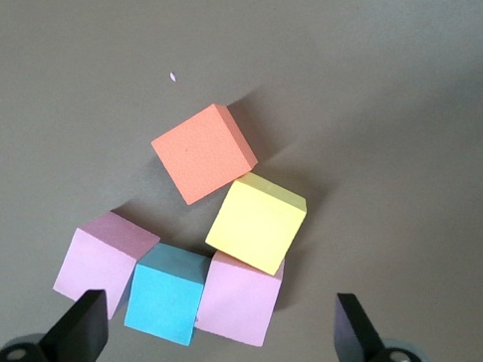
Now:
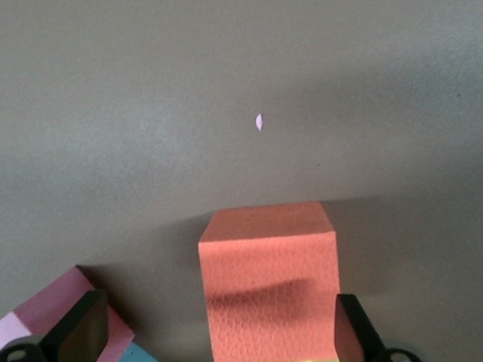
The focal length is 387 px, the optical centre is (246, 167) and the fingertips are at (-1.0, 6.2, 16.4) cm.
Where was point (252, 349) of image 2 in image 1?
[200, 182]
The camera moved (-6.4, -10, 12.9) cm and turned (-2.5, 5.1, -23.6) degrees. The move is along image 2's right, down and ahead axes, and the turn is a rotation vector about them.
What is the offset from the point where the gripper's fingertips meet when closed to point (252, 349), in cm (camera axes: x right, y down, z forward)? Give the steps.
Match in image 1: (200, 182)
Lens distortion: small
Without the rotation = (200, 182) rotated by (2.5, -5.1, 23.6) degrees = (167, 139)
Parallax in y = 139 - 349 = -210 px
Pixels from centre = 139 - 167 = -28 px
Depth = (focal length × move down - pixels from centre × move ahead) / parallax = (387 × (-10) - (-28) × 12.9) / (-210) = (-3870 - (-361.2)) / (-210) = -3508.8 / (-210) = 16.7 cm
Right of the camera = (x - centre x) × depth / focal length = (252 - 246) × 16.7 / 387 = 0.3 cm
Down from the camera = (y - centre y) × depth / focal length = (349 - 167) × 16.7 / 387 = 7.9 cm
Offset = (right, down, depth) - fingertips = (0.3, 7.9, 16.7) - (-1.0, 6.2, 16.4) = (1.3, 1.7, 0.3) cm
Would the fingertips close on that exact spot? maybe
